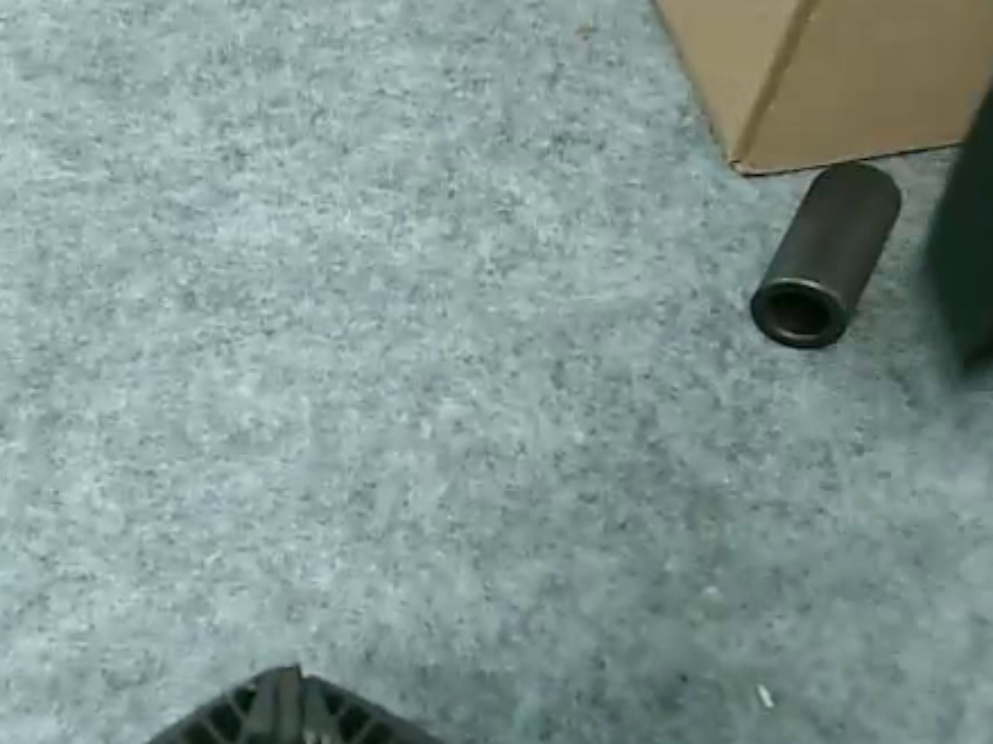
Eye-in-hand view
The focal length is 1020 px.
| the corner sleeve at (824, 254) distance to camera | 19 centimetres |
